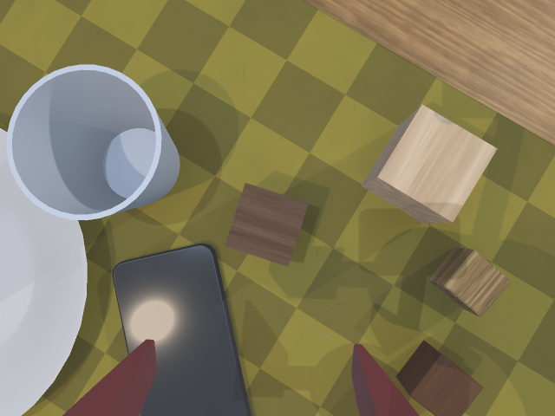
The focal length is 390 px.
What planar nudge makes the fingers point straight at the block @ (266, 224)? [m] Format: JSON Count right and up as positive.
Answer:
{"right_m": 0.002, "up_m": 0.028}
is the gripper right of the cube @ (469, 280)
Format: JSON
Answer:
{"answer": false}
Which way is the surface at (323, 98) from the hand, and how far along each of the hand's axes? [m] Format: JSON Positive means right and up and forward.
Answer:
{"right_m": 0.041, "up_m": 0.100, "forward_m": 0.157}
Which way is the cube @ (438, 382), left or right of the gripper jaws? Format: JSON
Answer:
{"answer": "right"}
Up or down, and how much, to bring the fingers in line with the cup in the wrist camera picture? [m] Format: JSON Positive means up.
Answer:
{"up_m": 0.070}
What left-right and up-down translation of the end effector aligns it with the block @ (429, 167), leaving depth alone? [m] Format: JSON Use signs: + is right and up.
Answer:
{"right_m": 0.098, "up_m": 0.063}
